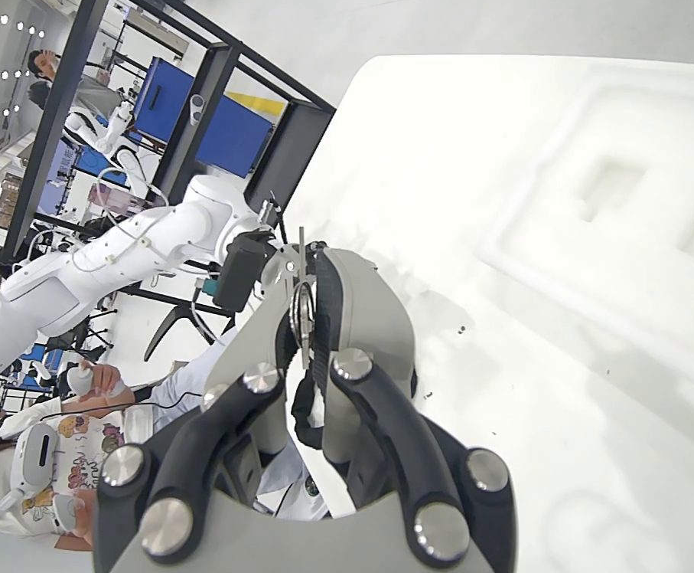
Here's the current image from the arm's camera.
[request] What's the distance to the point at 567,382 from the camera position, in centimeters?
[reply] 32.7 cm
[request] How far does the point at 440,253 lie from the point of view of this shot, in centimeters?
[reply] 45.7 cm
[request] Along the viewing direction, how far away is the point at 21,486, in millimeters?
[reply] 670 mm
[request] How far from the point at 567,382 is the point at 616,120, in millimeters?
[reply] 233 mm
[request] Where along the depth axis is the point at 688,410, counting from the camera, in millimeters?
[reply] 266 mm
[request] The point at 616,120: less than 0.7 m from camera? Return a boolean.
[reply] True
